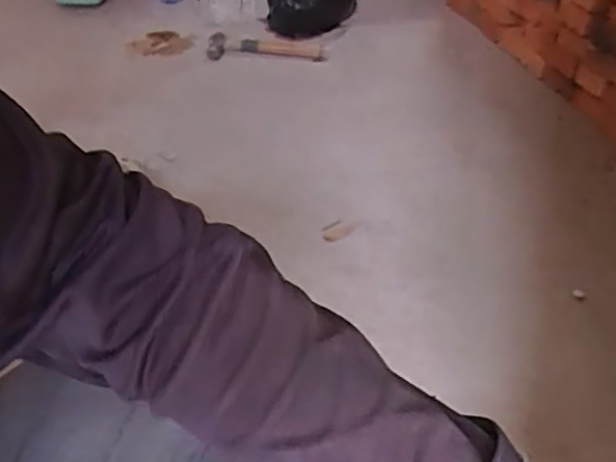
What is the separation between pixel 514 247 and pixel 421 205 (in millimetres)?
169

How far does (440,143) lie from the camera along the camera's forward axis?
4.308 ft

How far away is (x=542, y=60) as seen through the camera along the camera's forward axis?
58.95 inches

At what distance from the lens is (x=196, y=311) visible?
0.936 ft

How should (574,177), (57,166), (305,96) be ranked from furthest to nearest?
1. (305,96)
2. (574,177)
3. (57,166)

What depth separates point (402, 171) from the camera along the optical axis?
47.96 inches

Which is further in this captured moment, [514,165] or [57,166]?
[514,165]

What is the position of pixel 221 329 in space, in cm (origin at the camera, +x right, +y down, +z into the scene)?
(-3.8, 4.3, 28.5)

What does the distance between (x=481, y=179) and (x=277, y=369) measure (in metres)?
1.04

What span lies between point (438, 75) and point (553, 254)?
594mm

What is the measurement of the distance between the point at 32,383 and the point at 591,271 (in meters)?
0.90

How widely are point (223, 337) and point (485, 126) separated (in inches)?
47.51

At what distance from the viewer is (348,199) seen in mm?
1132

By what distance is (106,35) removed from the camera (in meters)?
1.66

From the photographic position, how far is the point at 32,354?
335mm

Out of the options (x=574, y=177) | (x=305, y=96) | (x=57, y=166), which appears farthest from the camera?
(x=305, y=96)

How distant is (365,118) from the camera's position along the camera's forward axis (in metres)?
1.34

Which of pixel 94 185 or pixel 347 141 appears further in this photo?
pixel 347 141

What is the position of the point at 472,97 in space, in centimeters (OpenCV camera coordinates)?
(35.6, -29.3, 144.7)

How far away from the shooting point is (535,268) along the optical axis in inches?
41.05

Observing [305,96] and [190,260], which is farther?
[305,96]

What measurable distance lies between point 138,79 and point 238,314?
4.440ft

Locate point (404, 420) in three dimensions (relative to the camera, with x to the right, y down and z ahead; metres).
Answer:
(0.039, 0.078, 0.274)
